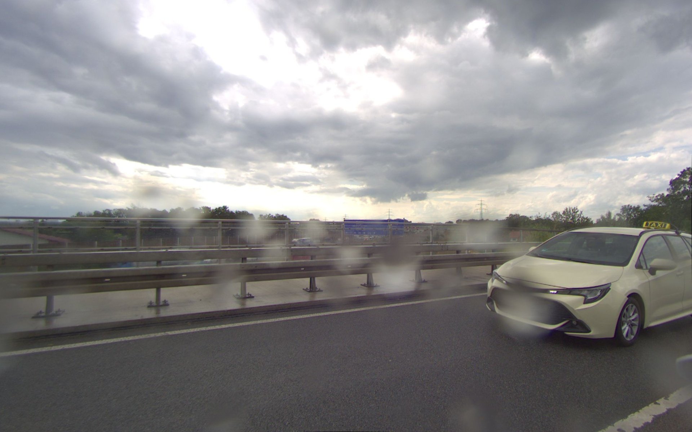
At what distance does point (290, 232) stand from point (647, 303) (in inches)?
308

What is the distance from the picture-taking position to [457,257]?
8587 millimetres

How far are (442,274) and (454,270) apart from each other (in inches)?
14.0

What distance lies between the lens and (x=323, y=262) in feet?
22.2

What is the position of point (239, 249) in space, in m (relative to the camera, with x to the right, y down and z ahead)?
(-1.89, 0.51, 6.17)

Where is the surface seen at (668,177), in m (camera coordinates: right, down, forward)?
(56.22, -7.02, 62.42)

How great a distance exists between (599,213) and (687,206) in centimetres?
1553

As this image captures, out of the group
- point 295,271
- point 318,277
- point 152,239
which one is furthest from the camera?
point 152,239

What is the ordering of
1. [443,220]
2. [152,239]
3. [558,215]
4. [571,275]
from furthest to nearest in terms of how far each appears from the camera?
[558,215] > [443,220] > [152,239] > [571,275]

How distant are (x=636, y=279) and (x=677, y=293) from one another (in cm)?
90

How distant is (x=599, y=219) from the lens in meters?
59.2

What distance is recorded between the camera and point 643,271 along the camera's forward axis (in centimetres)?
491

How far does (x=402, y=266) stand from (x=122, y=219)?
6.37 meters

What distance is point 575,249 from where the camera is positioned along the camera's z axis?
5.21 metres

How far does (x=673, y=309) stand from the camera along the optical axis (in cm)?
518

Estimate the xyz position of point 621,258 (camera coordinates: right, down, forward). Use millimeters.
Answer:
(4054, 567, 5273)

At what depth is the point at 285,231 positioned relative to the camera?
32.7 feet

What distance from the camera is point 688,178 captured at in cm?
5907

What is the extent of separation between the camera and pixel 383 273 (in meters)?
8.68

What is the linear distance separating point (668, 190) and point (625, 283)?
78.0 m

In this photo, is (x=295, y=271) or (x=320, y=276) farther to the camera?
(x=320, y=276)

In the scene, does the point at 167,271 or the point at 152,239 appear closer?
the point at 167,271

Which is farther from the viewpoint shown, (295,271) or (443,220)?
(443,220)
